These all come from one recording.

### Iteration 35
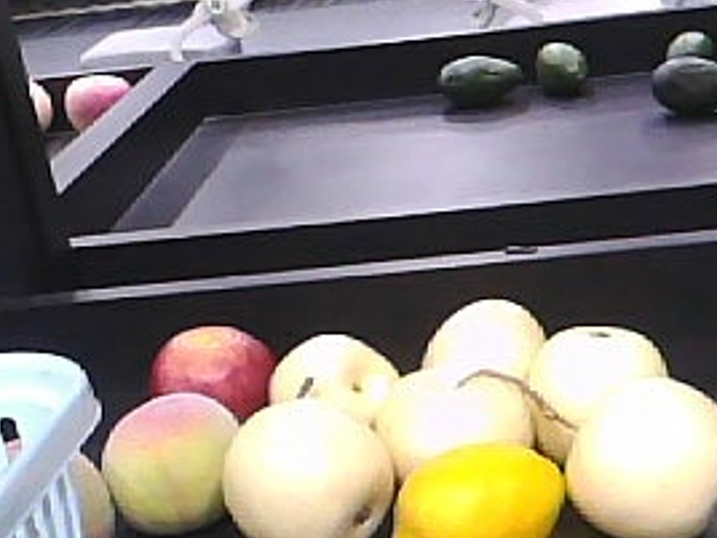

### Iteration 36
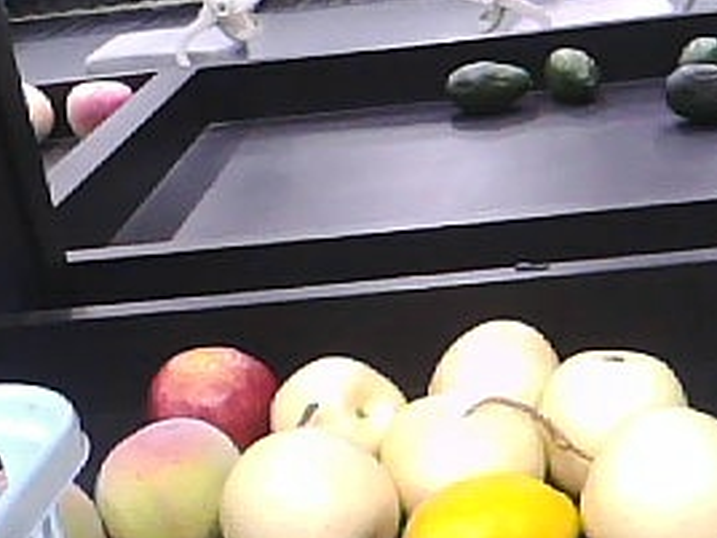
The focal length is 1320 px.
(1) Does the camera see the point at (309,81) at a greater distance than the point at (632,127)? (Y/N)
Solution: Y.
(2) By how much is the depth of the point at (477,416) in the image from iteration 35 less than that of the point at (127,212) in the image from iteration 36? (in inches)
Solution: 23.4
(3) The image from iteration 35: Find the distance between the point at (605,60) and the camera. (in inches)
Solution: 63.0
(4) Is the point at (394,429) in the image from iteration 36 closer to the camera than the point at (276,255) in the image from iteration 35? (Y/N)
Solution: Y.
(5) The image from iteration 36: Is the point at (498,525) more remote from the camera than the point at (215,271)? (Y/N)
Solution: N.
